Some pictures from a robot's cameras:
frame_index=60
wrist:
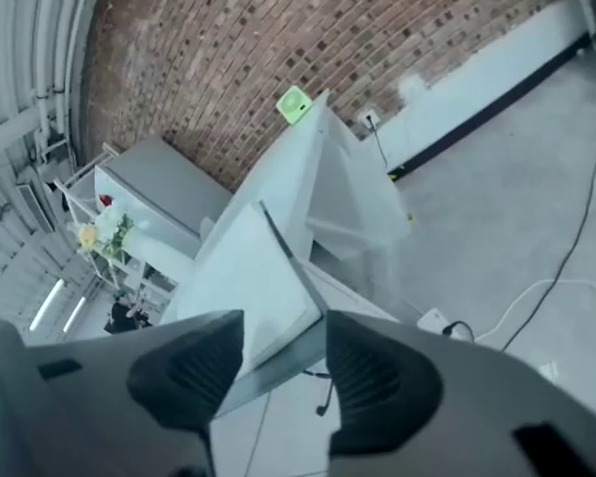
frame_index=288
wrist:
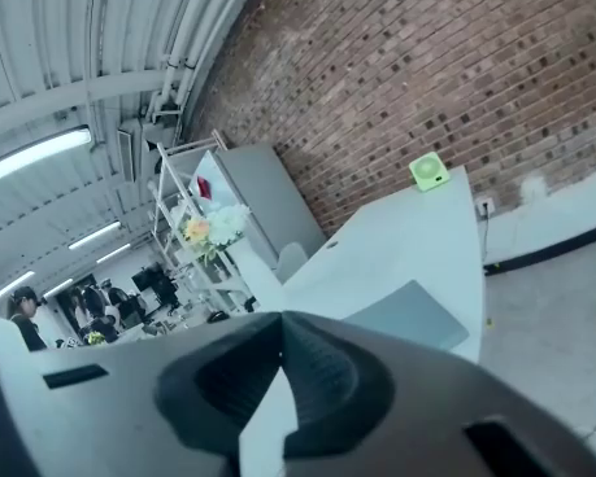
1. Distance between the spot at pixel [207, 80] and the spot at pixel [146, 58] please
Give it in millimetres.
Approximately 696 mm
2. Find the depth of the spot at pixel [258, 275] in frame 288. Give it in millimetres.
Approximately 609 mm
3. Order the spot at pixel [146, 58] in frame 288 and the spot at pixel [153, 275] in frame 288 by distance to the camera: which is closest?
The spot at pixel [146, 58] in frame 288
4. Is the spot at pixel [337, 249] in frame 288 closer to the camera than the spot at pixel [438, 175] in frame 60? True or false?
True
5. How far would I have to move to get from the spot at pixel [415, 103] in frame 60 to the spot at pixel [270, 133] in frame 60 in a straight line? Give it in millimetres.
Approximately 911 mm
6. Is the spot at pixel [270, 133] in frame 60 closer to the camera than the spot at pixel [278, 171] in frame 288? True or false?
True
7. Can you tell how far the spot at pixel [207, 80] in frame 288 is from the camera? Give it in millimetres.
Approximately 1538 mm
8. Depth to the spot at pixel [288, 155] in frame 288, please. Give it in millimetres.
Approximately 1500 mm
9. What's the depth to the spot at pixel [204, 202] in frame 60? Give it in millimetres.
Approximately 1304 mm
